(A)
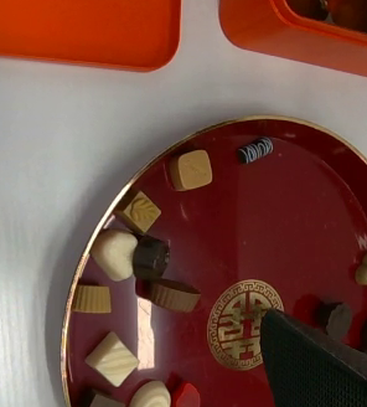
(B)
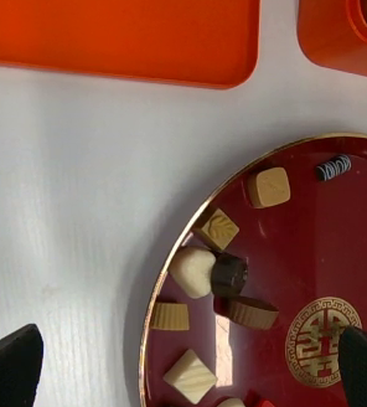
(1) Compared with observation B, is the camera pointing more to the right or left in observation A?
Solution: Right
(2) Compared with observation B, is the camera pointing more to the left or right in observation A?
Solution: Right
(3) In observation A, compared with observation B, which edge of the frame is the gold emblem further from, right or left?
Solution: Right
